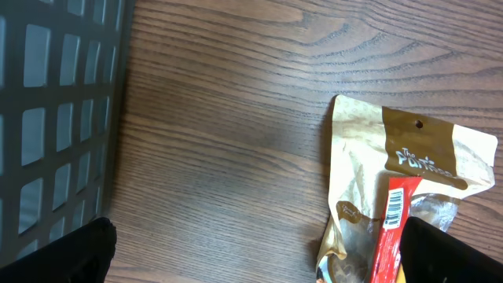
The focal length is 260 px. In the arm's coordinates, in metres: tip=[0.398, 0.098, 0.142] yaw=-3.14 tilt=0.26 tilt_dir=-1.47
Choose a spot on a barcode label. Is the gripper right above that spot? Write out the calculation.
Barcode label: pixel (395, 196)
Going straight down, the gripper lands at: (256, 146)
Error right in the picture ≈ 0.110 m
Error up in the picture ≈ -0.027 m
Picture right, in the arm's axes = (cos(yaw), sin(yaw)) = (cos(-3.14), sin(-3.14)) = (-1.000, -0.002)
Picture up, in the arm's axes = (-sin(yaw), cos(yaw)) = (0.002, -1.000)
Move = error right × picture right + error up × picture up = 0.110 × (-1.000, -0.002) + (-0.027) × (0.002, -1.000) = (-0.110, 0.027) m
Target = tip + move = (0.398, 0.098) + (-0.110, 0.027) = (0.288, 0.125) m
Distance to move = √((-0.110)² + 0.027²) = 0.113 m
Lined up (within 0.02 m)? 0.113 ≥ 0.02, so no
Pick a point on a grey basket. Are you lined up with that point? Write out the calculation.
Grey basket: pixel (64, 35)
Going straight down, the gripper lands at: (256, 146)
Error right in the picture ≈ -0.105 m
Error up in the picture ≈ 0.081 m
Picture right, in the arm's axes = (cos(yaw), sin(yaw)) = (cos(-3.14), sin(-3.14)) = (-1.000, -0.002)
Picture up, in the arm's axes = (-sin(yaw), cos(yaw)) = (0.002, -1.000)
Move = error right × picture right + error up × picture up = -0.105 × (-1.000, -0.002) + 0.081 × (0.002, -1.000) = (0.105, -0.081) m
Target = tip + move = (0.398, 0.098) + (0.105, -0.081) = (0.503, 0.017) m
Distance to move = √(0.105² + (-0.081)²) = 0.133 m
Lined up (within 0.02 m)? 0.133 ≥ 0.02, so no
